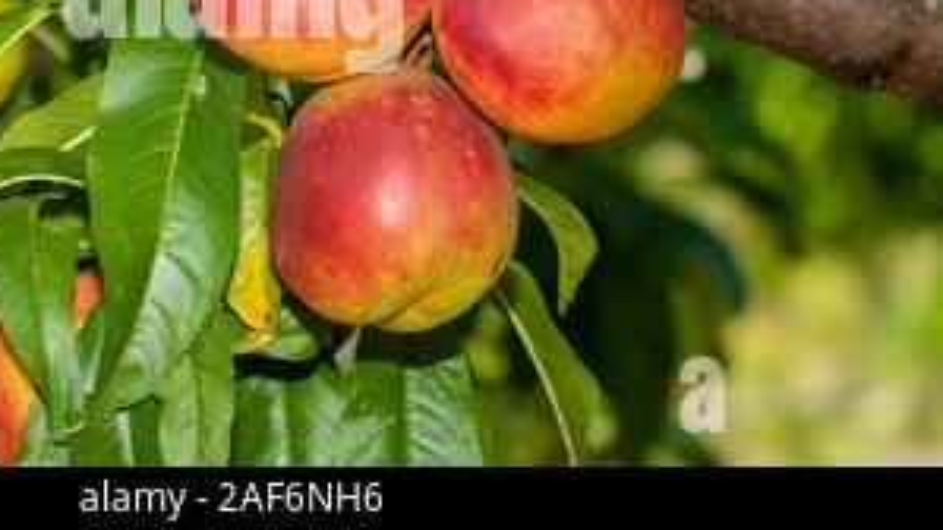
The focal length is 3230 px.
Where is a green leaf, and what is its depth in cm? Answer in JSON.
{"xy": [162, 206], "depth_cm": 88.3}
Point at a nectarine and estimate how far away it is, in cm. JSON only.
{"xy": [392, 203], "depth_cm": 86.0}
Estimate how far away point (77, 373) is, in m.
0.906
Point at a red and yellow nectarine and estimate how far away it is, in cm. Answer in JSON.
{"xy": [559, 20], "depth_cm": 85.8}
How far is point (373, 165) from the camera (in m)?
0.859
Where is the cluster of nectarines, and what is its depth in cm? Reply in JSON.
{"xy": [487, 11], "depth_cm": 86.3}
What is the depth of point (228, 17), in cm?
87.3
